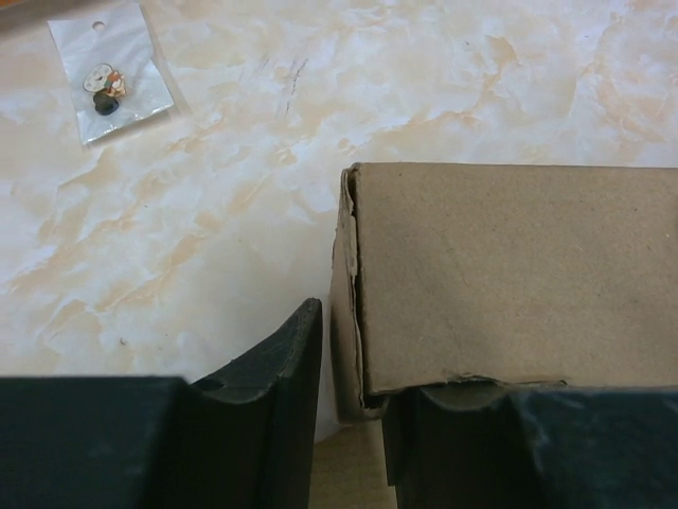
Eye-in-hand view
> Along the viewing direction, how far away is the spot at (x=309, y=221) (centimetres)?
Around 18.2 cm.
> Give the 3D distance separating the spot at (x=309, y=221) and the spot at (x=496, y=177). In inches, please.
roughly 4.2 in
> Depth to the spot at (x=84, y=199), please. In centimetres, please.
The depth is 17.8 cm.
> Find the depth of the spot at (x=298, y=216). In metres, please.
0.183 m or so.
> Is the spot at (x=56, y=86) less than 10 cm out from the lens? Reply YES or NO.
NO
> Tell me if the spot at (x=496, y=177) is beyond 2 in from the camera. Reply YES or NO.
YES
